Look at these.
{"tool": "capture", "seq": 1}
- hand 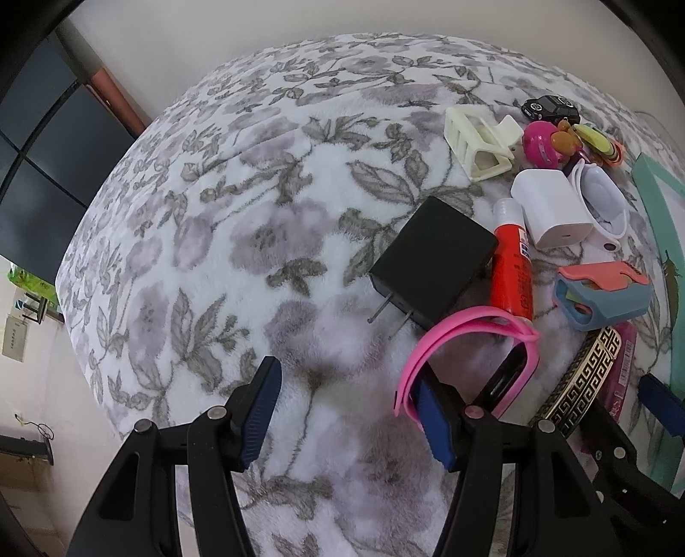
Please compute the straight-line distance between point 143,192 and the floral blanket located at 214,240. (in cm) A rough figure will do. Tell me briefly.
Close to 21 cm.
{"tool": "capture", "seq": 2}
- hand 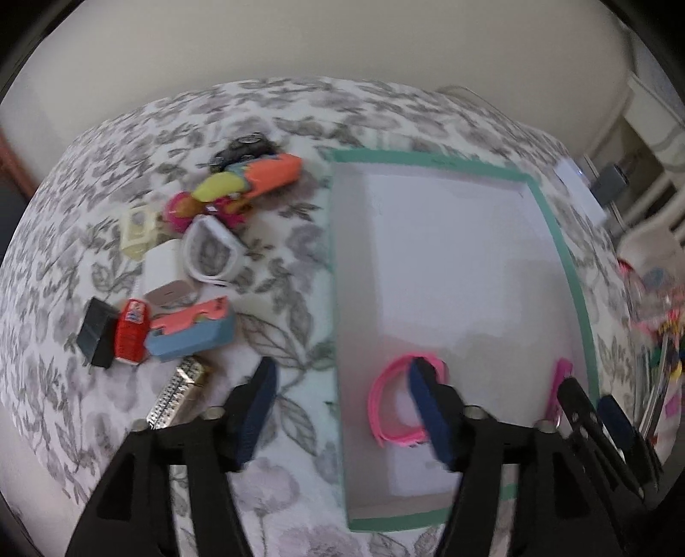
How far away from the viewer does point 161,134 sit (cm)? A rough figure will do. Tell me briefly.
29 cm or so.
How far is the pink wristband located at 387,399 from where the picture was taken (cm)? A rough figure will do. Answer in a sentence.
I'd estimate 17 cm.
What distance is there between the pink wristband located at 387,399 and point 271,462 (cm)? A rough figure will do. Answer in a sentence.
I get 9 cm.
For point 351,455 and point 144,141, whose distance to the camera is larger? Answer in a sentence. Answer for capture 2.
That's point 144,141.
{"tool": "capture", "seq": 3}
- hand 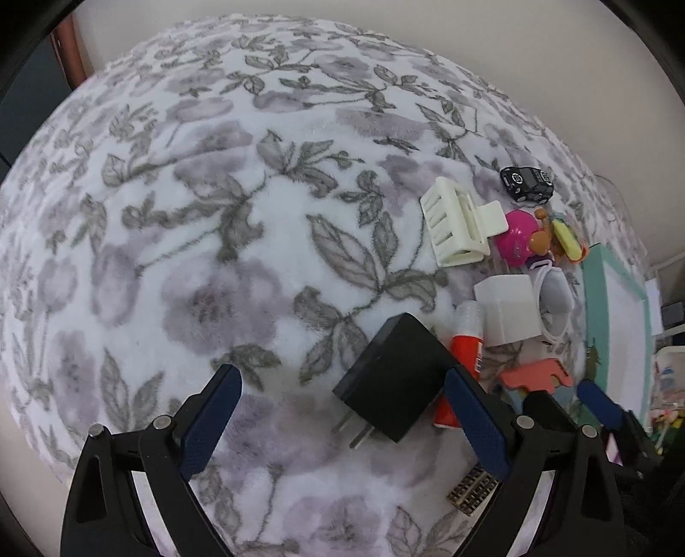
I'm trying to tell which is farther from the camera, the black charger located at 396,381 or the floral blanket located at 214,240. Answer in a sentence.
The floral blanket is the farther one.
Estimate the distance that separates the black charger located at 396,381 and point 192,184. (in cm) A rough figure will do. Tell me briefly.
Looks like 17 cm.
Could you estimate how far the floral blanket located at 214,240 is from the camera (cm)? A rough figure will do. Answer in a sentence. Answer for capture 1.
The camera is 18 cm from the floral blanket located at 214,240.
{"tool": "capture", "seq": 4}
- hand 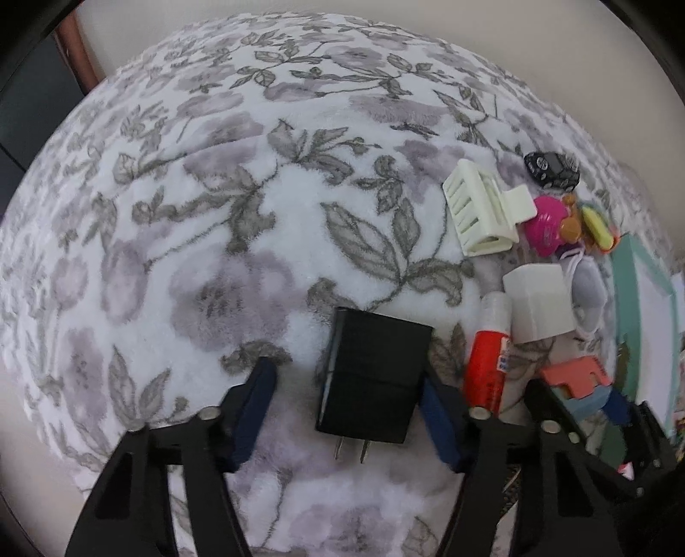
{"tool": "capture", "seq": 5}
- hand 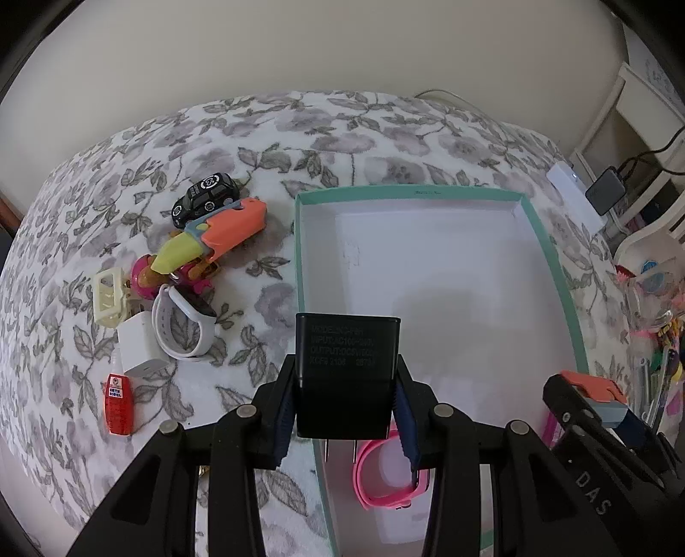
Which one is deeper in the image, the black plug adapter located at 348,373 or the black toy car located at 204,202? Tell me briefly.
Probably the black toy car.
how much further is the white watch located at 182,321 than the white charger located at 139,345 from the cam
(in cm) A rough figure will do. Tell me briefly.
3 cm farther.
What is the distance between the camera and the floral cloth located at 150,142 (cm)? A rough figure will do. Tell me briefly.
About 29 cm from the camera.
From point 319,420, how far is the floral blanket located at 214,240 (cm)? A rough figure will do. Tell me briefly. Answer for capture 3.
~12 cm
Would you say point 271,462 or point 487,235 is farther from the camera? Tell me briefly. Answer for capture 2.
point 487,235
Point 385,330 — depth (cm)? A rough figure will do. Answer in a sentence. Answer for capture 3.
It's 13 cm away.
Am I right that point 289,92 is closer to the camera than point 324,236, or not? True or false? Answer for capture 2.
false
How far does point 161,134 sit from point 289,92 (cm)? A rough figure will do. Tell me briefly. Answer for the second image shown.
Roughly 22 cm.
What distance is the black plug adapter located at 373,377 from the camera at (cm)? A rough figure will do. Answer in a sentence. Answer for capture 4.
I'd estimate 10 cm.
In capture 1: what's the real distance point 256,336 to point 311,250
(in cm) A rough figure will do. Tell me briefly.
6 cm or so.
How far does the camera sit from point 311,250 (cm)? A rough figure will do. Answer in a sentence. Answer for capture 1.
I'd estimate 15 cm.
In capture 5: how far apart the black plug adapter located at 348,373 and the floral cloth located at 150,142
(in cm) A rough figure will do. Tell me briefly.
Straight line: 46 cm.
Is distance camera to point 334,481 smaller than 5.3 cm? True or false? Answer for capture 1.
false
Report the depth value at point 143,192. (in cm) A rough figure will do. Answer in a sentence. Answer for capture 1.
It's 26 cm away.
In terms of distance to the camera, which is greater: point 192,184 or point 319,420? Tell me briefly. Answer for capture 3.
point 192,184
